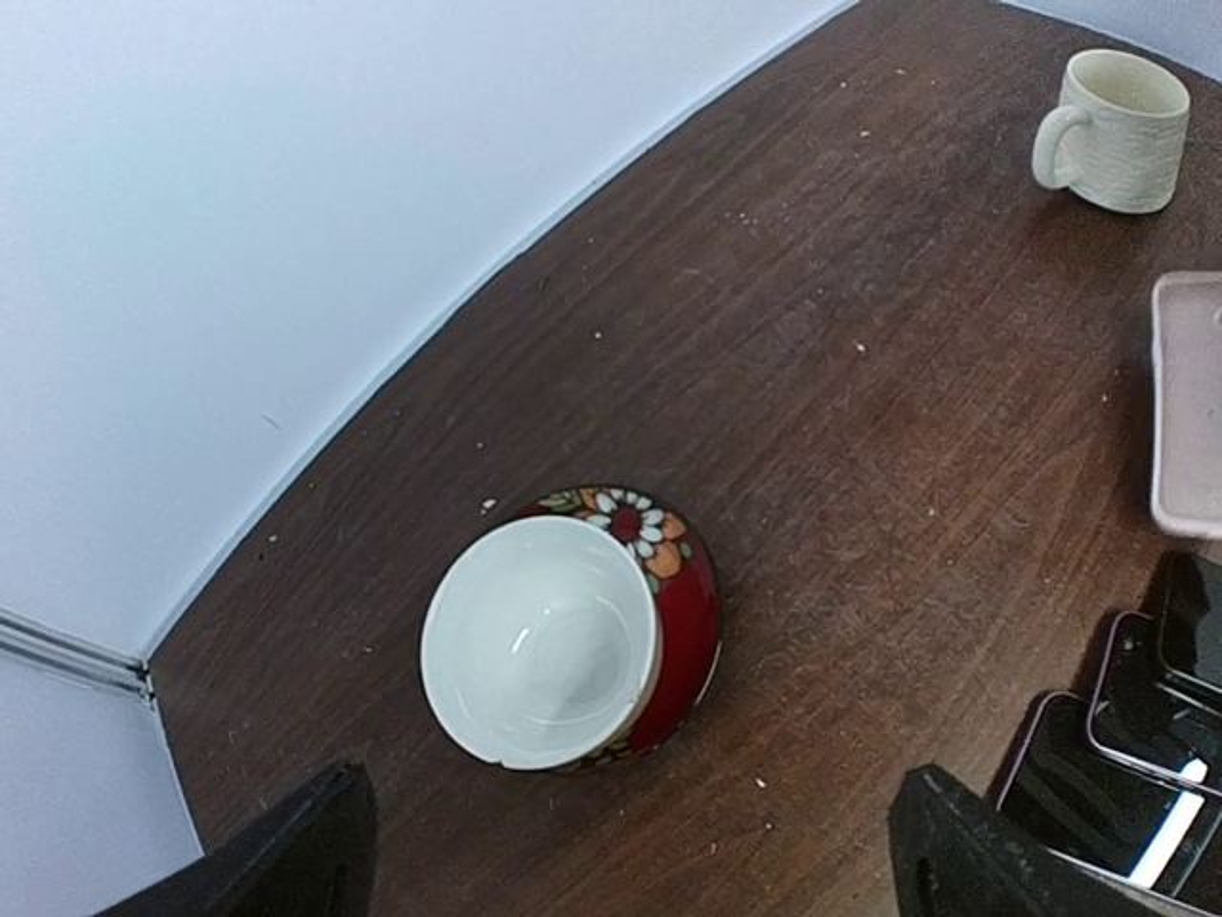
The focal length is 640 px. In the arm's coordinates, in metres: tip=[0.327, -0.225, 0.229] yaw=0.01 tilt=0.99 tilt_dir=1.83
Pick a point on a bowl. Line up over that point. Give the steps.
Bowl: at (564, 639)
Going straight down, the gripper lands at: (794, 808)
Error right in the picture ≈ -0.108 m
Error up in the picture ≈ 0.089 m
Picture right, in the arm's axes = (cos(yaw), sin(yaw)) = (cos(0.01), sin(0.01)) = (1.000, 0.010)
Picture up, in the arm's axes = (-sin(yaw), cos(yaw)) = (-0.010, 1.000)
Move = error right × picture right + error up × picture up = -0.108 × (1.000, 0.010) + 0.089 × (-0.010, 1.000) = (-0.109, 0.088) m
New position = tip + move = (0.327, -0.225) + (-0.109, 0.088) = (0.218, -0.137) m
Length of the move = √((-0.109)² + 0.088²) = 0.140 m
Lined up to begin with (within 0.02 m)? 0.140 ≥ 0.02, so no
